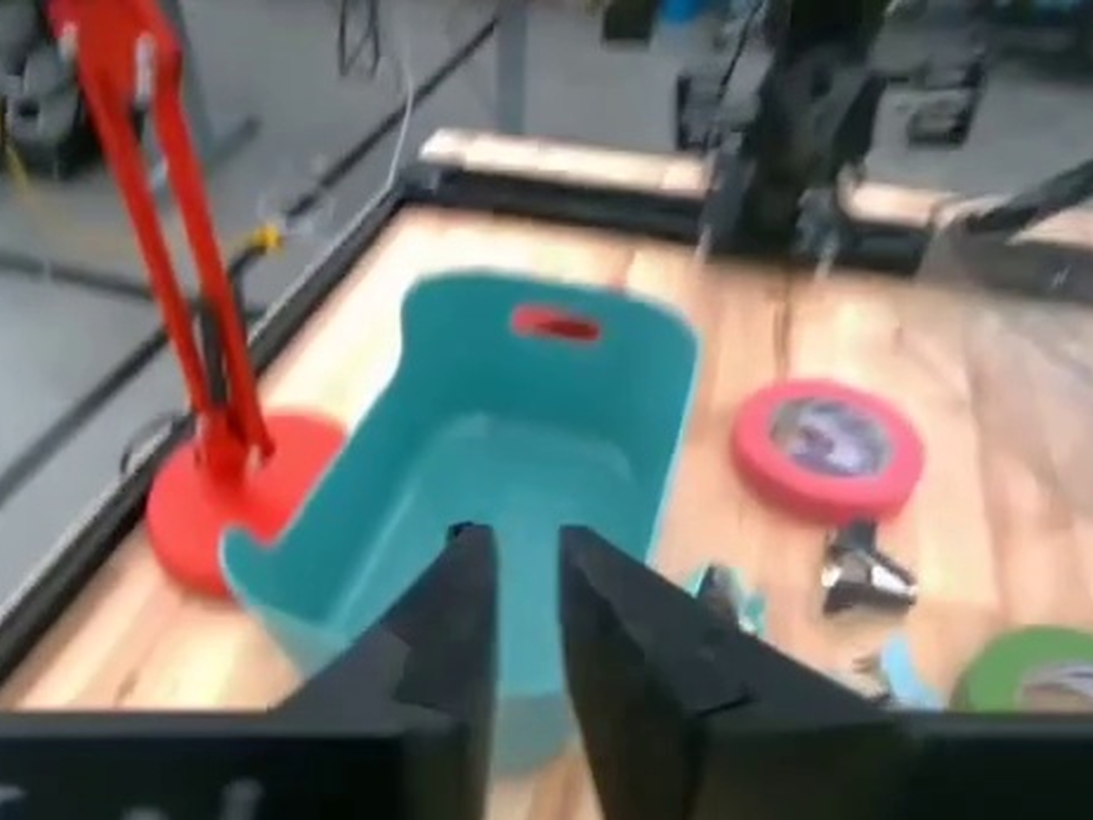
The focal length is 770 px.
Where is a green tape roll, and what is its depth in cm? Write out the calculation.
Location: (1039, 658)
Endpoints: (1082, 632), (1082, 698)
Size in the image = 698 − 632 = 66 px
Physical size ≈ 3.4 cm
Depth = focal length × physical size / size in the image = 770 × 3.4 / 66 = 39.7 cm
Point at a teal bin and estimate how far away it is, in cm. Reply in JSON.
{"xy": [515, 438], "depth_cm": 54.6}
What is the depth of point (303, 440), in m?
0.52
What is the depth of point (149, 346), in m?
2.10
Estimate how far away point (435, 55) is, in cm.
346.7
